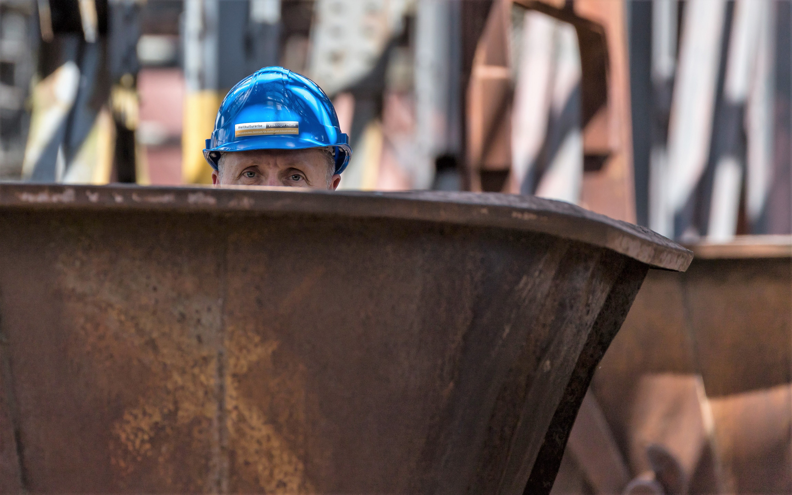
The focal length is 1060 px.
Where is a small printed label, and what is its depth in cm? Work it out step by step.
Location: (265, 128)
Edges: (233, 130), (299, 127)
Size in pixels = √((299 - 233)² + (130 - 127)²) = 66 px
Actual size ≈ 10.4 cm
Distance from the camera = focal length · actual size / size in pixels = 1060 · 10.4 / 66 = 167.0 cm
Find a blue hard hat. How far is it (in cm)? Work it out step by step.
Location: (276, 117)
Edges: (218, 116), (337, 119)
Size in pixels = √((337 - 218)² + (119 - 116)²) = 119 px
Actual size ≈ 19.3 cm
Distance from the camera = focal length · actual size / size in pixels = 1060 · 19.3 / 119 = 171.9 cm
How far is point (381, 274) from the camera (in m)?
1.411
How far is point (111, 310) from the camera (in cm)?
138.8
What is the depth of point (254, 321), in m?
1.388
